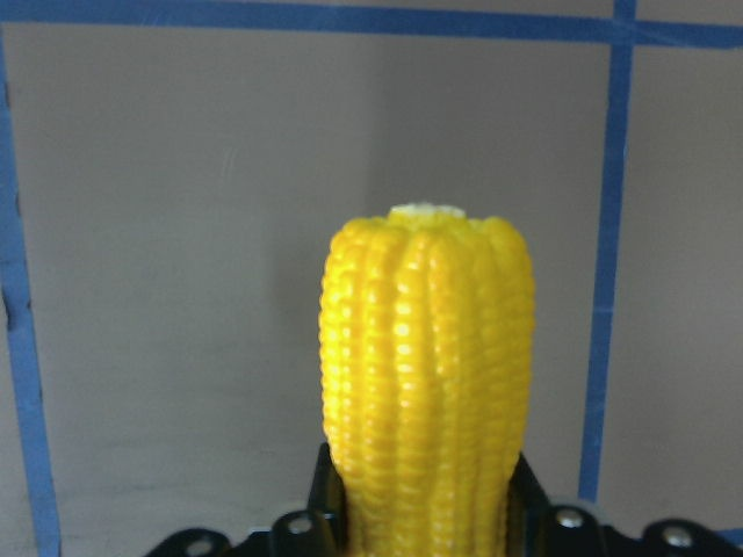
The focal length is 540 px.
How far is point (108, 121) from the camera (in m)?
0.198
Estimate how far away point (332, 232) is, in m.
0.216
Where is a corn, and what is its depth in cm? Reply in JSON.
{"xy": [426, 302], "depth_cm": 11.3}
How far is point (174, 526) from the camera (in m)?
0.230
